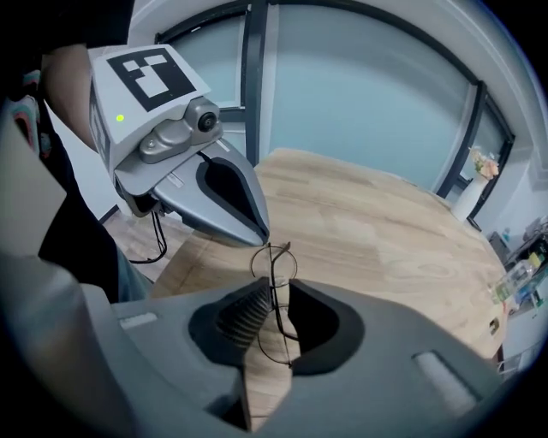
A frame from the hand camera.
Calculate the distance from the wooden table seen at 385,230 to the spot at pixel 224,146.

About 31 centimeters.

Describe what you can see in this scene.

Two grippers are holding a thin, dark, looped object over a light wooden table. The other gripper carries a black-and-white marker and a small camera, and a person's arm is behind it. In the background there are frosted panels with dark frames, and a white vase with flowers stands off to the right.

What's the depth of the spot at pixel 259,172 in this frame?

36 centimeters, roughly.

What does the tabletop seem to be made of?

Light-coloured wood

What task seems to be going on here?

Handling a thin, looped cable-like object with two grippers

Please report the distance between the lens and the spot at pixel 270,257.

About 16 centimeters from the camera.

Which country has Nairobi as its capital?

Nairobi is the capital of Kenya.

